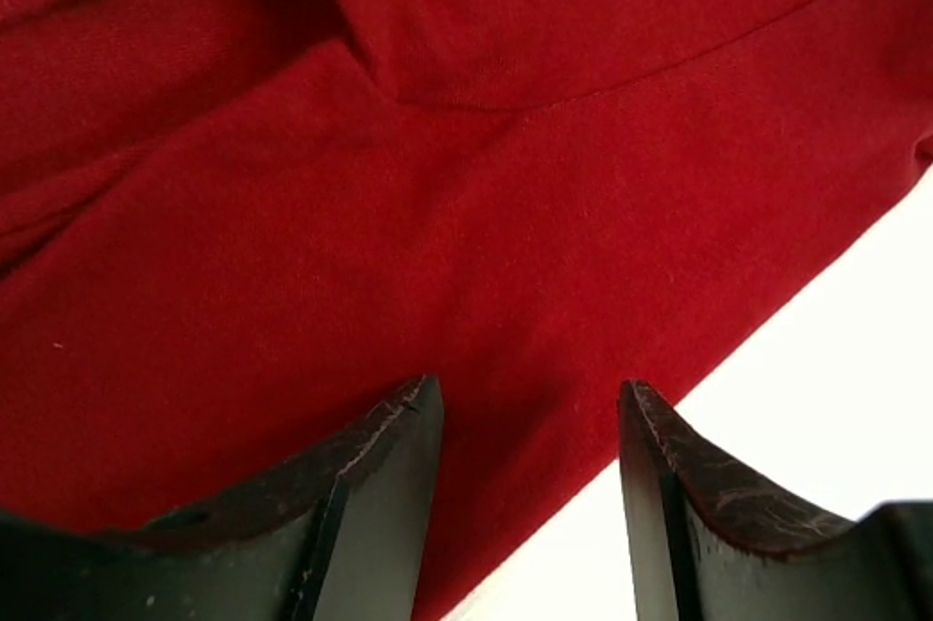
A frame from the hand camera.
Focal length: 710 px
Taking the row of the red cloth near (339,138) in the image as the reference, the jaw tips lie below it.
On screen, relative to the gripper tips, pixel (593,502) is lower.
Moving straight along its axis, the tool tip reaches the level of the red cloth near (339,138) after 2.7 cm.
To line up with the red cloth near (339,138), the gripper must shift left.
